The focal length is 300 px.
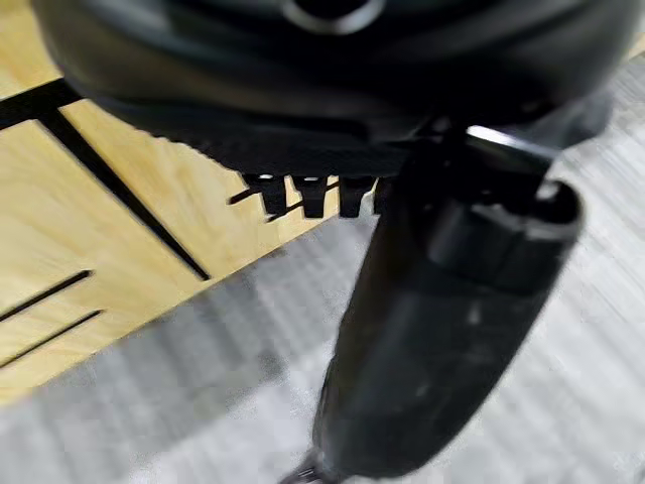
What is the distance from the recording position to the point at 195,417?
52.7 cm

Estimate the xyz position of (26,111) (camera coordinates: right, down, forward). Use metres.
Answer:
(-0.200, -0.092, 0.190)

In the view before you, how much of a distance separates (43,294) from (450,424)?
430mm

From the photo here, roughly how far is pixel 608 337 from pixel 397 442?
77.7 centimetres

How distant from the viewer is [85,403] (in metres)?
0.524

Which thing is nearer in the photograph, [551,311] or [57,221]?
[57,221]

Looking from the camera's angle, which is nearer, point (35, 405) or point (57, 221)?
point (57, 221)

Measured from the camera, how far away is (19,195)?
0.756 feet

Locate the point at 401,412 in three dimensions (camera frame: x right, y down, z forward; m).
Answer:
(0.015, 0.038, 0.073)

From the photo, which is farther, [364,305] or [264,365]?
[264,365]

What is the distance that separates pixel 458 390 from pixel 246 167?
75 millimetres

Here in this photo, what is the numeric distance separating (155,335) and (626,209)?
110.4 cm

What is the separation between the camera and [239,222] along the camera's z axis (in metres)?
0.445

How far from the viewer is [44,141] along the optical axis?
212 mm

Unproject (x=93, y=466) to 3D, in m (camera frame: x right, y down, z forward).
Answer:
(-0.402, 0.343, 0.493)

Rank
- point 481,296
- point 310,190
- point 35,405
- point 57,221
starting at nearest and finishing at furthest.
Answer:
point 481,296 < point 310,190 < point 57,221 < point 35,405

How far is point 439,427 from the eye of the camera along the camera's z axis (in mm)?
75

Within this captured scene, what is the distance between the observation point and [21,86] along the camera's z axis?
17.8 cm

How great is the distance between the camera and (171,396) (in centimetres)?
53.6

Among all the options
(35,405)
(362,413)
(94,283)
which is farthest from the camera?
(35,405)

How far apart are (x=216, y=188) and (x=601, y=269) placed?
0.813 m

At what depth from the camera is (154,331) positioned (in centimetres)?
57.4

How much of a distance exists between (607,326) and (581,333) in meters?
0.066
